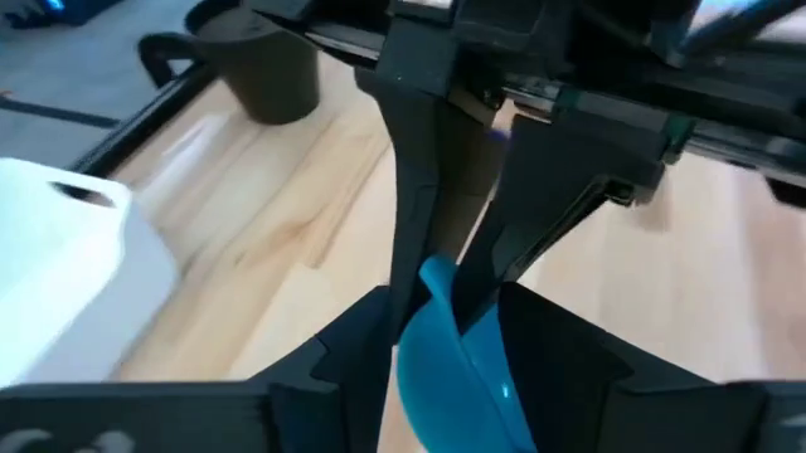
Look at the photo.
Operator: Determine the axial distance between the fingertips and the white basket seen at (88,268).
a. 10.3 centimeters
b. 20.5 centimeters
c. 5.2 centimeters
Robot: b
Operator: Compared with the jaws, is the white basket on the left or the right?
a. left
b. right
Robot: a
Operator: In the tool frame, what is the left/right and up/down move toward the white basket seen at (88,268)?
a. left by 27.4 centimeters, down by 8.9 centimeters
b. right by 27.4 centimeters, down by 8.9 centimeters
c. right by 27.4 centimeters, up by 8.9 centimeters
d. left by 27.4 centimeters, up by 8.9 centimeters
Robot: a
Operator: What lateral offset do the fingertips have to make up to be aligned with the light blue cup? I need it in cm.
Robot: right by 0.3 centimeters
